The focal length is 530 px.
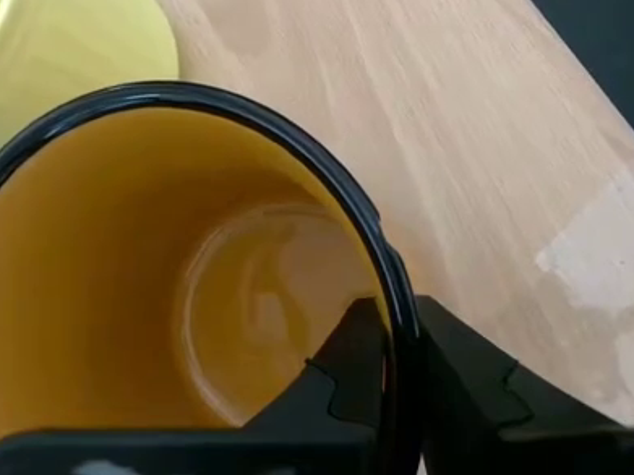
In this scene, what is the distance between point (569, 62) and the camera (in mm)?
182

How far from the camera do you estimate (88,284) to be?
0.132m

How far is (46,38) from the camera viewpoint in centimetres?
14.1

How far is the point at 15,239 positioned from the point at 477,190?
0.139m

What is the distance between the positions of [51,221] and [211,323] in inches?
2.11

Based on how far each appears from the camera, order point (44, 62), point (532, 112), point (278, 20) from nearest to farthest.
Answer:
point (44, 62), point (532, 112), point (278, 20)

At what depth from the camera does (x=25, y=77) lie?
140 mm

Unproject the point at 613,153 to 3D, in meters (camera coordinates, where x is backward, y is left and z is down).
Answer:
(-0.173, -0.101, -0.029)

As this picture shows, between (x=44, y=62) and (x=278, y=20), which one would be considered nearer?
(x=44, y=62)

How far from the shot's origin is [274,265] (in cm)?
15.1

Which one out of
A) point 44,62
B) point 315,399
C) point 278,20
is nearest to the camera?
point 315,399

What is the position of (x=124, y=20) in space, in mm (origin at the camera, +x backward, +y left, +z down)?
(-174, 63, -71)

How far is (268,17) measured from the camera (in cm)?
20.4

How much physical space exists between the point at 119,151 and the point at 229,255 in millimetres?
50

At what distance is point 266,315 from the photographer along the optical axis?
0.151 meters

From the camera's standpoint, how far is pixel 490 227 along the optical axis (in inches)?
7.09

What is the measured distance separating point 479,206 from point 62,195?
0.424 ft

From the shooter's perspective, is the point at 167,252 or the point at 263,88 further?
the point at 263,88

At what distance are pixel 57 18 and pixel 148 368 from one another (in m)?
0.097

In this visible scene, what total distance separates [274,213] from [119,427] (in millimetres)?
67

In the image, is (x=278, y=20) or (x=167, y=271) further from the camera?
(x=278, y=20)

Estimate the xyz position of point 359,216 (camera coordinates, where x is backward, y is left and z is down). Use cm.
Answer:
(-8.9, -0.7, -0.4)

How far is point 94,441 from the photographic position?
0.036 m
